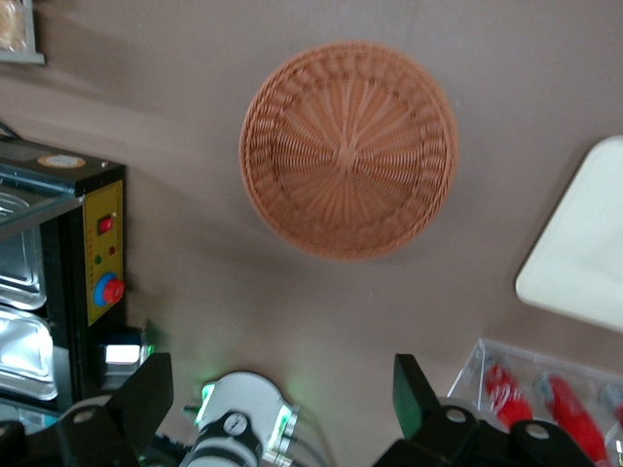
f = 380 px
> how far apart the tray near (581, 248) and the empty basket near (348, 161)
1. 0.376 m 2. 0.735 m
1.
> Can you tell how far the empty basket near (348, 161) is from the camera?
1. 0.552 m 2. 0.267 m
1.
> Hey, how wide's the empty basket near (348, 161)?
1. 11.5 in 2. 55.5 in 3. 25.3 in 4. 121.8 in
1.
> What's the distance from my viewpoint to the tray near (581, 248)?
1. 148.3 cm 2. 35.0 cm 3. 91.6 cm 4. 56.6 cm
4.
